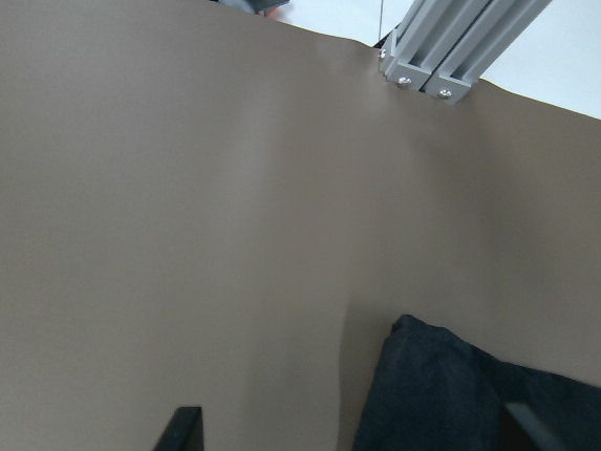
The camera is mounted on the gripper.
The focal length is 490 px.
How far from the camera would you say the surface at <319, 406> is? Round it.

The depth is 26 cm.

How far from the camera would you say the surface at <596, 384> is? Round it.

The depth is 32 cm.

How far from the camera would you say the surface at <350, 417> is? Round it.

The depth is 27 cm.

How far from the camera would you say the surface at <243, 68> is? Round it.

The depth is 34 cm.

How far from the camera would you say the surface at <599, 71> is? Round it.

The depth is 55 cm.

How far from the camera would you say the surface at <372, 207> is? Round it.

The depth is 33 cm.

